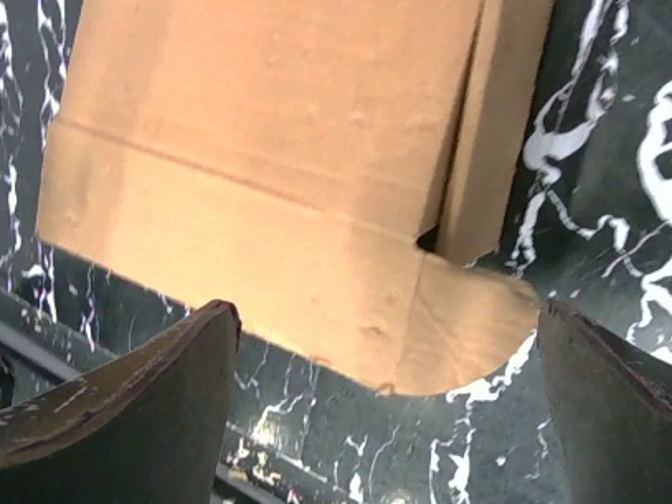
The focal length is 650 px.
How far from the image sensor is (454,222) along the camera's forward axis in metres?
0.19

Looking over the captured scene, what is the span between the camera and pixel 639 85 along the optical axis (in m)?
0.21

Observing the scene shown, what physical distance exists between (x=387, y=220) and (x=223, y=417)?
8.0 centimetres

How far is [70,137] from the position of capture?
0.27m

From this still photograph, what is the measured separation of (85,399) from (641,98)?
19.2cm

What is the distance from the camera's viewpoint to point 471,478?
0.880ft

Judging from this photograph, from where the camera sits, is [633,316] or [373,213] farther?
[633,316]

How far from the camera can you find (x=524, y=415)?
0.25 m

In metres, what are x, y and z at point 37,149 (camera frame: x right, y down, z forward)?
(-0.176, -0.061, 0.398)

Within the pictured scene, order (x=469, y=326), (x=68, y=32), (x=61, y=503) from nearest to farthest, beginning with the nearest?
(x=61, y=503) → (x=469, y=326) → (x=68, y=32)

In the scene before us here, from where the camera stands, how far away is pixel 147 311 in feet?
1.20

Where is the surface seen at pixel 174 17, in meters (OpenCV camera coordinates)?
(-0.059, -0.086, 0.241)

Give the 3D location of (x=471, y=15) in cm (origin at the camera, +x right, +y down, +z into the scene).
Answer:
(3.9, -6.8, 18.0)

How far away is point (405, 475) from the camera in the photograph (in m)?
0.29

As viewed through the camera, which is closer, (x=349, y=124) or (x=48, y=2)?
(x=349, y=124)

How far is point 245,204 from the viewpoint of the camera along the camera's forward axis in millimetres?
223

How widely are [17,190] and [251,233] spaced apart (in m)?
0.26

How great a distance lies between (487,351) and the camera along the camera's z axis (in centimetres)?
19.1

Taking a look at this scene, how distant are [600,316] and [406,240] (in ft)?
0.28

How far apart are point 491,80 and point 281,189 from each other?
0.08m

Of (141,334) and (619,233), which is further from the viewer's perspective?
(141,334)

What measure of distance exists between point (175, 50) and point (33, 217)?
21.7cm

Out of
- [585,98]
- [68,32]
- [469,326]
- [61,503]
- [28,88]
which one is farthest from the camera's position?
[28,88]
